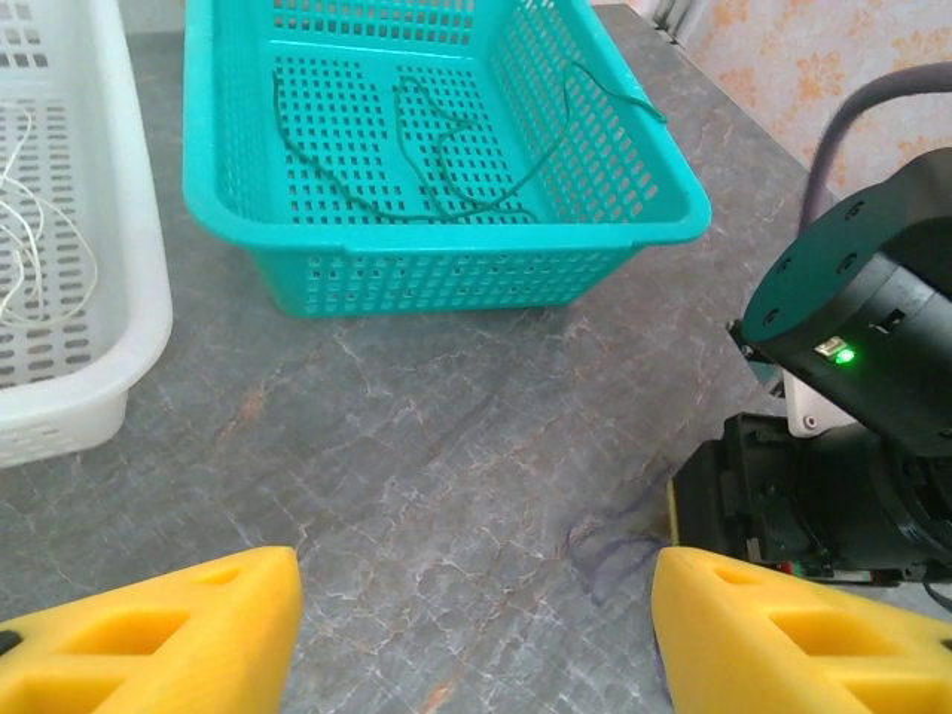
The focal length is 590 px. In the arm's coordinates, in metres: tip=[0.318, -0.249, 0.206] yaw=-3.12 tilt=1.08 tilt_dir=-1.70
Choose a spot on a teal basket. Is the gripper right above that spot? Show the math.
Teal basket: at (446, 275)
Spot straight below the gripper: (362, 693)
Offset right in the picture: about 0.020 m
Offset up in the picture: about 0.191 m
Picture right, in the arm's axes = (cos(yaw), sin(yaw)) = (cos(-3.12), sin(-3.12)) = (-1.000, -0.022)
Picture up, in the arm's axes = (-sin(yaw), cos(yaw)) = (0.022, -1.000)
Move = offset right * picture right + offset up * picture up = 0.020 * (-1.000, -0.022) + 0.191 * (0.022, -1.000) = (-0.016, -0.191) m
New position = tip + move = (0.318, -0.249) + (-0.016, -0.191) = (0.302, -0.440) m
Distance to move = sqrt((-0.016)^2 + (-0.191)^2) = 0.192 m
Lined up (within 0.02 m)? 0.192 >= 0.02, so no
